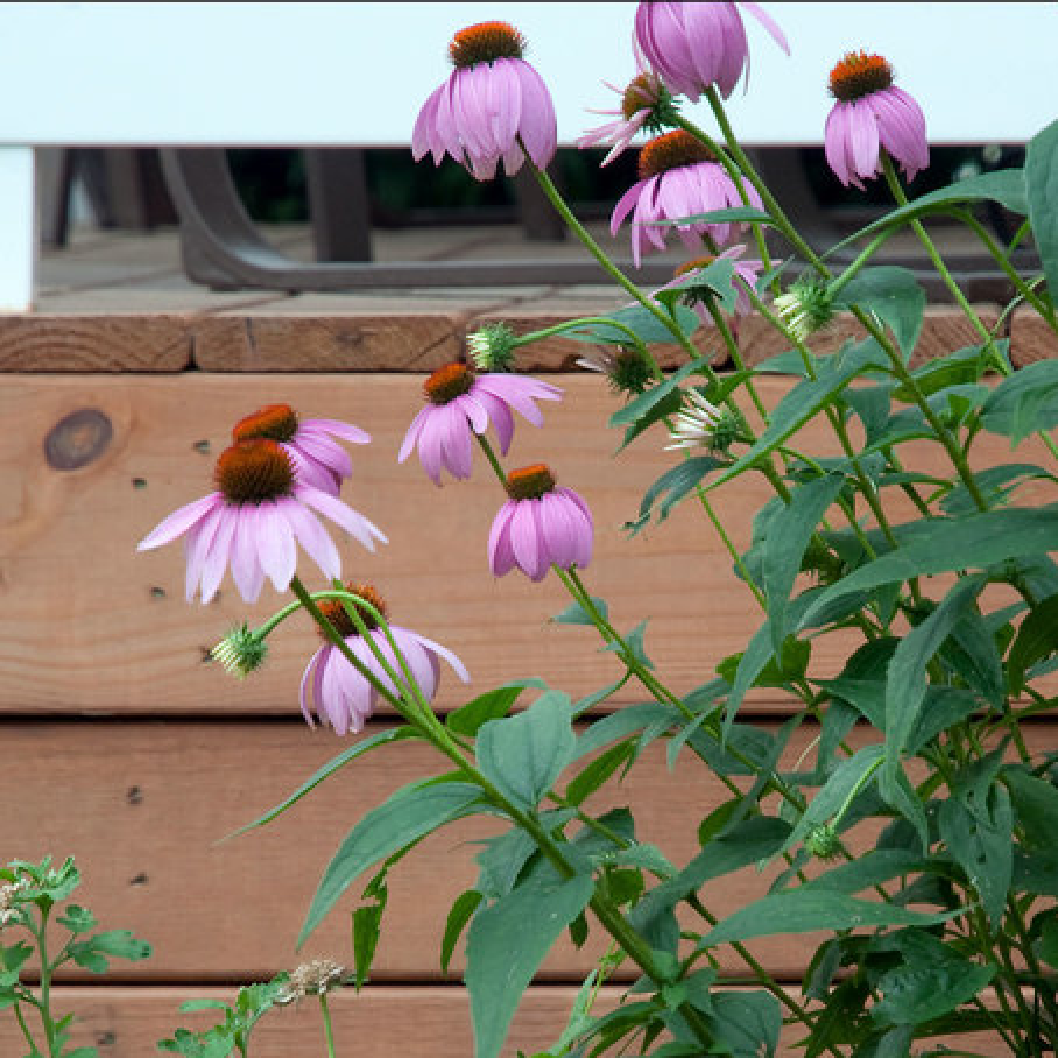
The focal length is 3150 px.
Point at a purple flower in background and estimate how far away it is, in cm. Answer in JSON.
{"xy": [257, 523], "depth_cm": 131.8}
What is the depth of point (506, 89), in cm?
137.6
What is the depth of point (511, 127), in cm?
137.7
